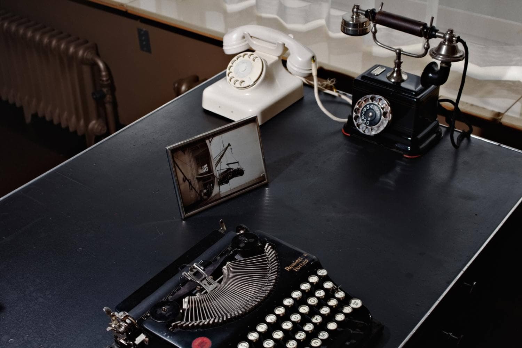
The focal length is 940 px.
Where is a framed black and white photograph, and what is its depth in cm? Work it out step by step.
Location: (218, 165)
Edges: (176, 192), (260, 137)
Apparent size = √((260 − 176)² + (192 − 137)²) = 100 px
Physical size ≈ 17.0 cm
Distance from the camera = focal length × physical size ÷ apparent size = 940 × 17.0 ÷ 100 = 159.8 cm
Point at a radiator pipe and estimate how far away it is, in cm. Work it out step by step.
Location: (105, 88)
Edges: (94, 52), (115, 131)
Apparent size = √((115 − 94)² + (131 − 52)²) = 82 px
Physical size ≈ 22.6 cm
Distance from the camera = focal length × physical size ÷ apparent size = 940 × 22.6 ÷ 82 = 259.1 cm
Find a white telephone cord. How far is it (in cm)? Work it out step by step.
Location: (324, 90)
Edges: (311, 58), (343, 122)
Apparent size = √((343 − 311)² + (122 − 58)²) = 72 px
Physical size ≈ 13.4 cm
Distance from the camera = focal length × physical size ÷ apparent size = 940 × 13.4 ÷ 72 = 174.9 cm
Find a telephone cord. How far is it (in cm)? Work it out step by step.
Location: (456, 107)
Edges: (456, 148), (463, 40)
Apparent size = √((463 − 456)² + (148 − 40)²) = 108 px
Physical size ≈ 19.5 cm
Distance from the camera = focal length × physical size ÷ apparent size = 940 × 19.5 ÷ 108 = 169.7 cm
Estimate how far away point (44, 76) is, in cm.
267.2
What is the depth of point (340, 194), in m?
1.61
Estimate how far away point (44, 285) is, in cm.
146.2
